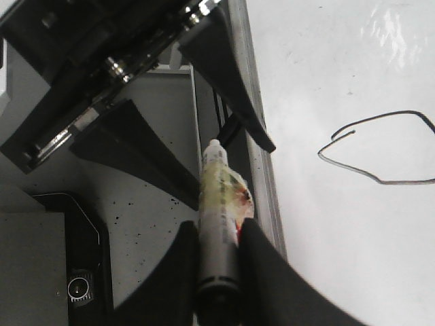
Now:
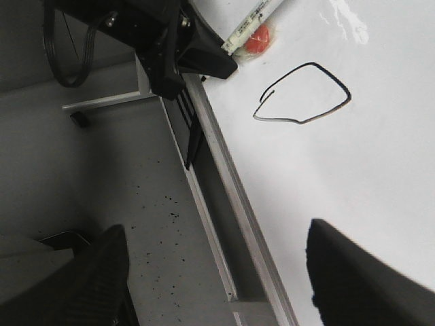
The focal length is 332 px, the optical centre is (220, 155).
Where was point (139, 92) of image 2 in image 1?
[169, 66]
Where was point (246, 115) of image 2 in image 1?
[308, 149]
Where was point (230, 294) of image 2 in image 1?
hidden
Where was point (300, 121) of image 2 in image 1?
[381, 180]
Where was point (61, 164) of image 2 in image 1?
hidden
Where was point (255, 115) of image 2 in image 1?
[320, 153]
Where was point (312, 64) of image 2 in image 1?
[416, 114]
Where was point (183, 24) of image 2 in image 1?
moved
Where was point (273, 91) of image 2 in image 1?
[353, 131]
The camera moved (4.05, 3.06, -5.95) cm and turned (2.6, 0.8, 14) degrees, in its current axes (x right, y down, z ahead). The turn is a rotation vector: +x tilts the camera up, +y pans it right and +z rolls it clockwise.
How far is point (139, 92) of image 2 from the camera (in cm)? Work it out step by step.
Same point in image 1: (169, 66)
Lens distortion: small
Without the rotation = (169, 66) rotated by (-2.6, -0.8, -14) degrees = (147, 97)
Disparity in x = 147 - 139 = 8 px, too small to triangulate
Estimated depth: about 127.6 cm
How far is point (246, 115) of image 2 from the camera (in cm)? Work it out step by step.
Same point in image 1: (308, 149)
Lens distortion: small
Without the rotation = (308, 149) rotated by (-2.6, -0.8, -14) degrees = (301, 143)
Disparity in x = 301 - 246 = 55 px
Pixels from centre = 301 - 220 = 81 px
Depth = (focal length * move right - pixels from centre * move ahead) / disparity = (332 * 4.05 - 81 * (-5.95)) / 55 = (1344.6 - (-481.95)) / 55 = 1826.55 / 55 = 33.2 cm
